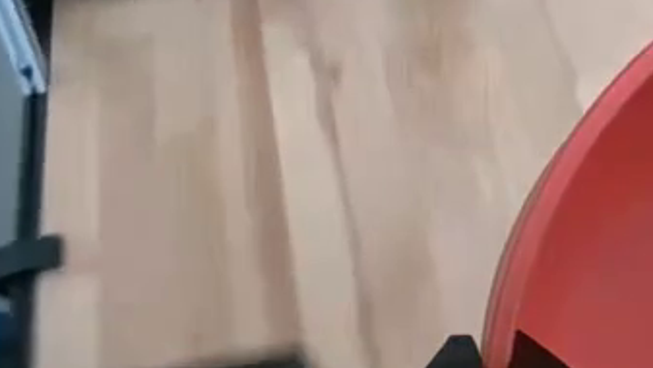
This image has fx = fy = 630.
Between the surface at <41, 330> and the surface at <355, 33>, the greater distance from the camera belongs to the surface at <355, 33>.
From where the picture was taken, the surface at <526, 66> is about 48.6 cm away.
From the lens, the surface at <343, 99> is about 50.4 cm away.
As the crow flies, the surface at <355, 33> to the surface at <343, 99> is 6.7 cm.
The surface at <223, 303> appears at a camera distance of 43.7 cm.
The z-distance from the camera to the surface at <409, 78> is 50.3 cm.
